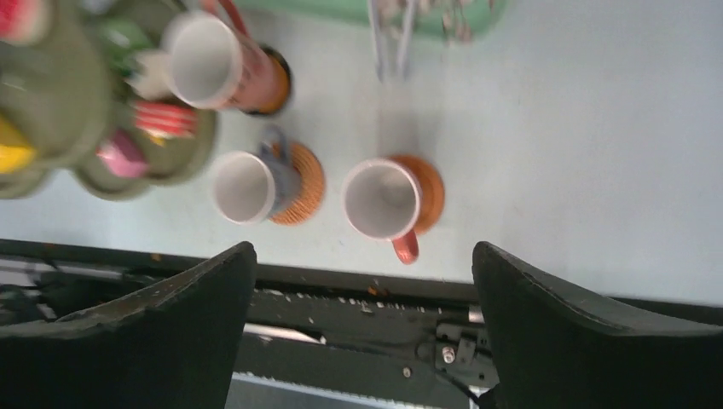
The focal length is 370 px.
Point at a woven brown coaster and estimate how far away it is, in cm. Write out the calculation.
Position in the image: (304, 206)
Opposite edges: (291, 225), (312, 153)
Apparent size = sqrt((312 - 291)^2 + (225 - 153)^2) = 75 px
Real size: about 8.8 cm
Distance = focal length * real size / apparent size = 370 * 8.8 / 75 = 43.4 cm
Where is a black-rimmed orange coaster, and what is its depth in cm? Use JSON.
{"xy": [274, 106], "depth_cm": 42.4}
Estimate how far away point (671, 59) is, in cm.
31.9
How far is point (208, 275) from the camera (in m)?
0.108
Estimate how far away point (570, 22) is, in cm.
33.6
